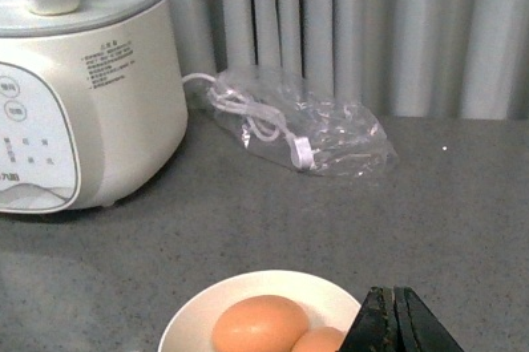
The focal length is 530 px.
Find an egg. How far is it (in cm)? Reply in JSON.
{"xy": [257, 331], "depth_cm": 31.1}
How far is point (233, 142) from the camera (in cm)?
62.3
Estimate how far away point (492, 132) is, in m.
0.657
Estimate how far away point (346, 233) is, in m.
0.466
